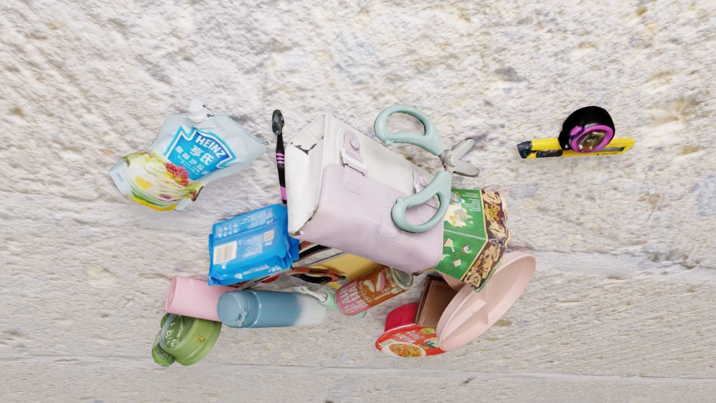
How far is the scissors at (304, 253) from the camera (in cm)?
84.0
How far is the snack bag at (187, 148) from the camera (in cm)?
62.9
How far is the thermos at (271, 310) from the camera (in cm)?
89.4
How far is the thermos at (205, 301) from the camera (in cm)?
92.4
